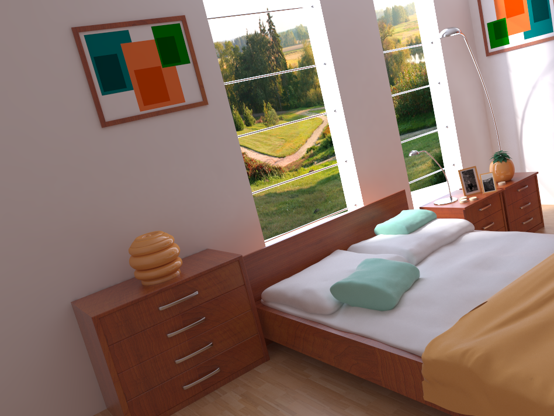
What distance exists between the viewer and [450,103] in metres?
4.35

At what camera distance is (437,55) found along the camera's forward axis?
14.1 feet

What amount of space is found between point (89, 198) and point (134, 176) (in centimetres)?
27

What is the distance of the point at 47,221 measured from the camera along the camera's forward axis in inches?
103

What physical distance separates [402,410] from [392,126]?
236 cm

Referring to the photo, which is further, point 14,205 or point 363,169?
point 363,169

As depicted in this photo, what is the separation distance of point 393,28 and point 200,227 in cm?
415

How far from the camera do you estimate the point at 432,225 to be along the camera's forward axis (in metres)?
3.22

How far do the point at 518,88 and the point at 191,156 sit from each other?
2908mm

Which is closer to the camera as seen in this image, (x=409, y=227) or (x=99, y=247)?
(x=99, y=247)

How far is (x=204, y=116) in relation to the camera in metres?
3.08

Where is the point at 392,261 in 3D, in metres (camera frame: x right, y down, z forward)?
(0.60, 0.28, 2.68)

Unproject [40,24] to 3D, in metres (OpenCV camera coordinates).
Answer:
(-1.17, -0.90, 2.58)

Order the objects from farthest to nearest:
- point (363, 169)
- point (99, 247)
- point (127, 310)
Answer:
1. point (363, 169)
2. point (99, 247)
3. point (127, 310)

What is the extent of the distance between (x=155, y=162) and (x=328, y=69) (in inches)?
58.5

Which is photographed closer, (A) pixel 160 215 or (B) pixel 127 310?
(B) pixel 127 310

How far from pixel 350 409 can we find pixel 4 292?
1.72m

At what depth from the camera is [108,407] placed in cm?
273

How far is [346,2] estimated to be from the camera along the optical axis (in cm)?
368

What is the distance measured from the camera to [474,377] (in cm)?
174

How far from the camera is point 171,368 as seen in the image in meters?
2.56

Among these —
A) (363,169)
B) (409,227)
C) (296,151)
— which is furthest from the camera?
(296,151)

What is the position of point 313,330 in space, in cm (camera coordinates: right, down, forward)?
(18, 59, 249)
